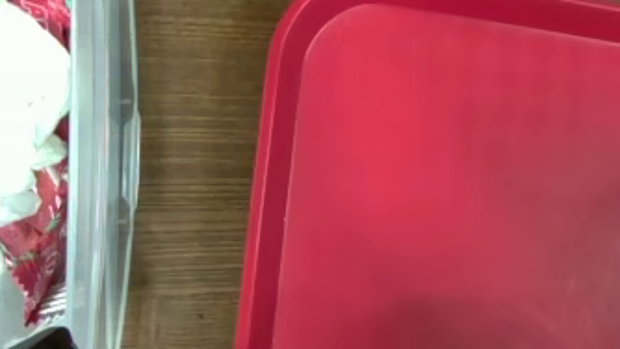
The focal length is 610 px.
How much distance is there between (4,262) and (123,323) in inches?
1.89

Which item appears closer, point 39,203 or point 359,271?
point 39,203

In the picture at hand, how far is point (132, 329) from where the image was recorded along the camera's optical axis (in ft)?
0.81

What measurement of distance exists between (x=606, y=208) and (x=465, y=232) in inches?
2.78

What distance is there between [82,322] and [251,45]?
0.450ft

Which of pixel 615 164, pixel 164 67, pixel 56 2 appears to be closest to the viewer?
pixel 56 2

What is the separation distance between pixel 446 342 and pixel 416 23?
0.14 m

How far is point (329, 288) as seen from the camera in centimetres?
25.2

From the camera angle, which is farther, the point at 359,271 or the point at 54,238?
the point at 359,271

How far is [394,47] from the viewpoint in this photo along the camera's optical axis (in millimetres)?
255

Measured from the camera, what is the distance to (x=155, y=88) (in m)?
0.25

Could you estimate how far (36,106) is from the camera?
0.21 meters

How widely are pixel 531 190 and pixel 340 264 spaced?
0.303ft

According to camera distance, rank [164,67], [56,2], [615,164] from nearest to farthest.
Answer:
[56,2], [164,67], [615,164]

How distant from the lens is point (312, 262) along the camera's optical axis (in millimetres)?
251

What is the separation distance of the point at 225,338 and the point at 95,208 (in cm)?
11.5

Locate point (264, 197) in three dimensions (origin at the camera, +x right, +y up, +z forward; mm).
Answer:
(-17, -9, 237)

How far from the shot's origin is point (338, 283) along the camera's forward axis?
0.828 ft

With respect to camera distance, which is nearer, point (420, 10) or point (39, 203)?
point (39, 203)

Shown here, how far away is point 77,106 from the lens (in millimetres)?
150

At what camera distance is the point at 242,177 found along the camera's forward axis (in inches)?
9.87

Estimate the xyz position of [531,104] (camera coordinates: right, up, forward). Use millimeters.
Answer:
(101, 32, 263)

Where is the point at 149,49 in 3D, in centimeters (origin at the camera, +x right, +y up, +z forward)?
(-6.3, 5.0, 24.6)
